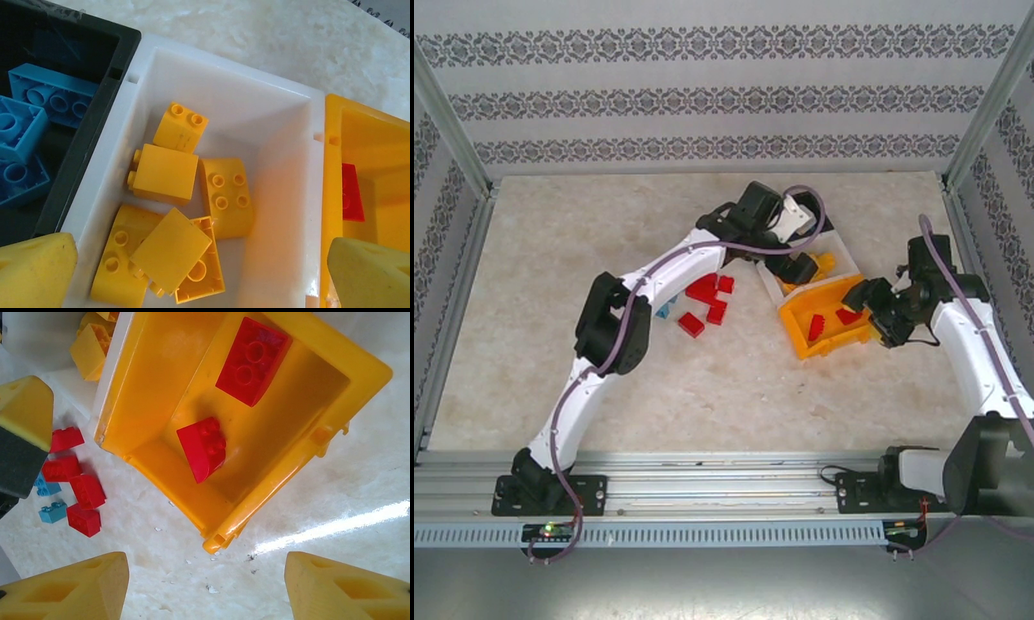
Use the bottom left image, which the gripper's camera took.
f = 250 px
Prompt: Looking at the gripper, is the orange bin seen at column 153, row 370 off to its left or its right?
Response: left

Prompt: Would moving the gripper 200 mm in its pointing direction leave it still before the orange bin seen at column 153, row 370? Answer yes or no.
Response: no

